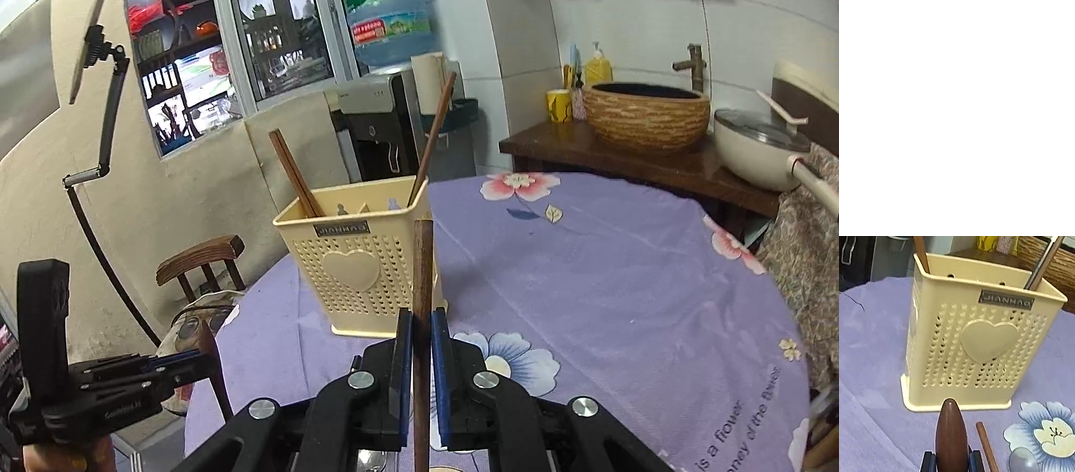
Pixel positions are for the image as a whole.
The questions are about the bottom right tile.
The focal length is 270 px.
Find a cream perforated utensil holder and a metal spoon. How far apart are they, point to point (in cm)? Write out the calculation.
Cream perforated utensil holder: at (981, 340), depth ~ 24.7 cm
Metal spoon: at (1027, 471), depth ~ 25.4 cm
Gap in the image plane ~ 13.6 cm
Depth gap = 25.4 - 24.7 = 0.7 cm
Straight-line distance = sqrt(gap in the image plane**2 + depth gap**2) = sqrt(13.6**2 + 0.7**2) = 13.6 cm
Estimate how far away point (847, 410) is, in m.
0.27
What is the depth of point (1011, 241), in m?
1.03
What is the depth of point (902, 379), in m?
0.33
